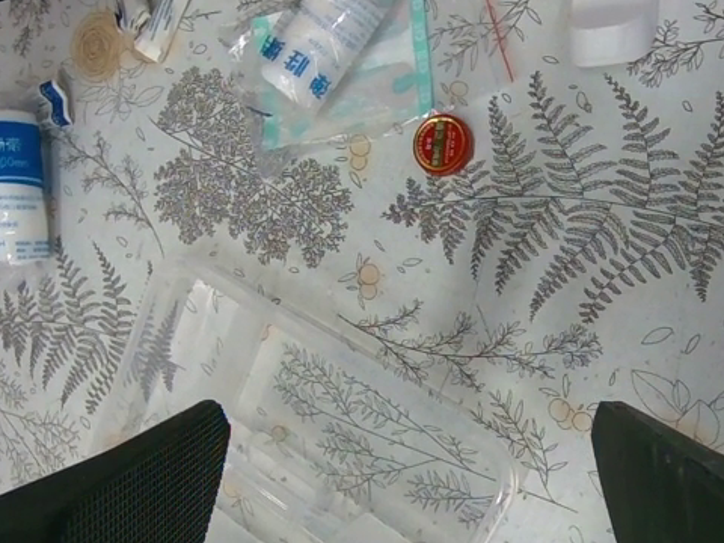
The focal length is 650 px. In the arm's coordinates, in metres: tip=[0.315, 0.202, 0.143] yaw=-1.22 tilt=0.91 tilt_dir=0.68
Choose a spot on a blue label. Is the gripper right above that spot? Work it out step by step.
Blue label: pixel (5, 144)
Spot straight below the gripper: (540, 366)
Offset right in the picture ≈ -0.283 m
Offset up in the picture ≈ 0.117 m
Picture right, in the arm's axes = (cos(yaw), sin(yaw)) = (cos(-1.22), sin(-1.22)) = (0.344, -0.939)
Picture up, in the arm's axes = (-sin(yaw), cos(yaw)) = (0.939, 0.344)
Move = offset right × picture right + offset up × picture up = -0.283 × (0.344, -0.939) + 0.117 × (0.939, 0.344) = (0.013, 0.306) m
New position = tip + move = (0.315, 0.202) + (0.013, 0.306) = (0.328, 0.508) m
Distance to move = √(0.013² + 0.306²) = 0.306 m
Lined up (within 0.02 m)? 0.306 ≥ 0.02, so no
